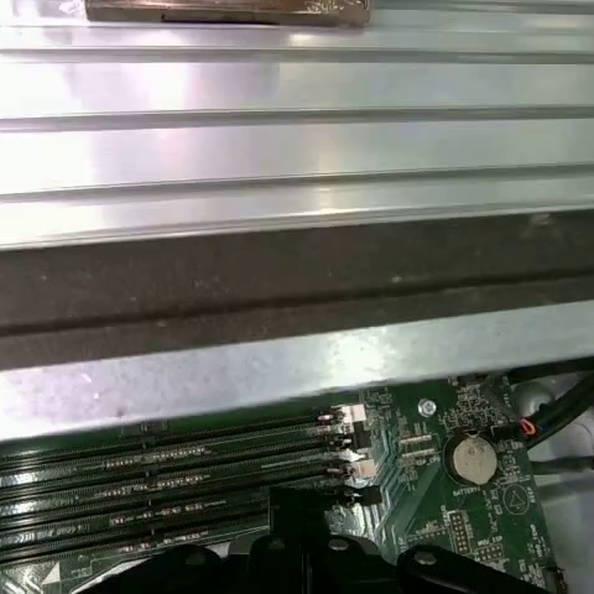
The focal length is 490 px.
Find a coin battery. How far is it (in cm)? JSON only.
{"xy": [470, 460], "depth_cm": 20.3}
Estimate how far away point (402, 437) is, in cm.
20.7
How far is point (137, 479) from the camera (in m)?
0.182
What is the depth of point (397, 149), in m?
0.271
